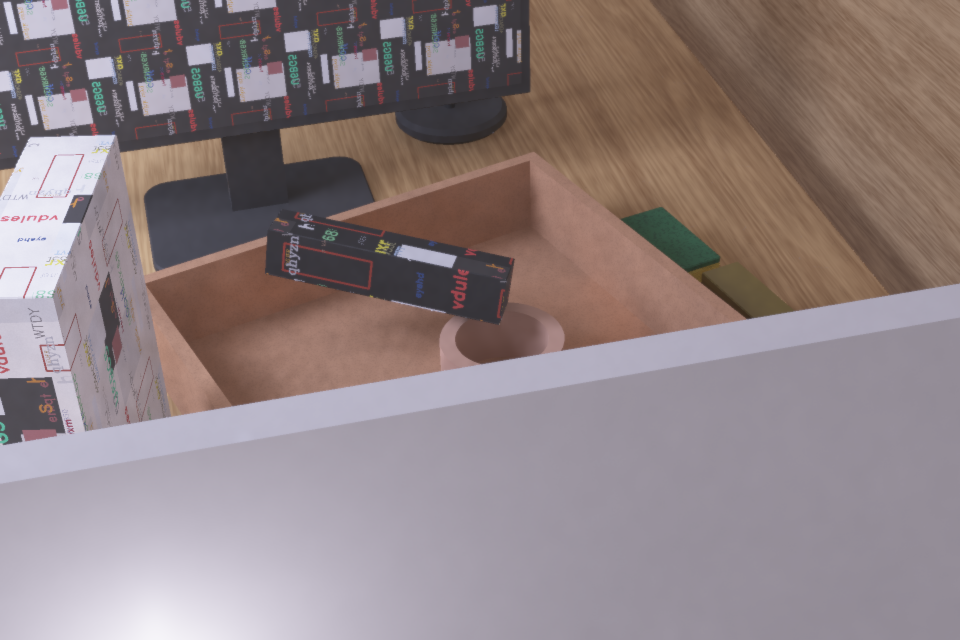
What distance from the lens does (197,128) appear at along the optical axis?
1393mm

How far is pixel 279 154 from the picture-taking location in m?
1.441

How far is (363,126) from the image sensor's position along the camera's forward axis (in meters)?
1.617

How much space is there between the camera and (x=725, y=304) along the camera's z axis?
1.200 metres

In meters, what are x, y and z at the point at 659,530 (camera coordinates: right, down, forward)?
(0.069, 0.081, 0.581)

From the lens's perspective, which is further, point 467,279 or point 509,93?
point 509,93

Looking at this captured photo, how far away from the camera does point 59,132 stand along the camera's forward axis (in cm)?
136.1

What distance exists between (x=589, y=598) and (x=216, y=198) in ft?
3.179

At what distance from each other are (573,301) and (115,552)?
2.769ft

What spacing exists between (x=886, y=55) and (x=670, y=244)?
11.53 inches

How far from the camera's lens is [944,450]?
593mm

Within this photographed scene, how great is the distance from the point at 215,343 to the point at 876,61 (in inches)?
26.93

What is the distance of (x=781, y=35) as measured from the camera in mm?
1662

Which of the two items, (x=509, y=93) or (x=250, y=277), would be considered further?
(x=509, y=93)

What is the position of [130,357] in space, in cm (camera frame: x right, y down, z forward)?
(-23.5, 2.5, 101.0)

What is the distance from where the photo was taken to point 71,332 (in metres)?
0.872

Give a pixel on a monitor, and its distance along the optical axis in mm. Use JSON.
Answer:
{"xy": [245, 91], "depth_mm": 1384}

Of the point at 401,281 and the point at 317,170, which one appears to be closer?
the point at 401,281
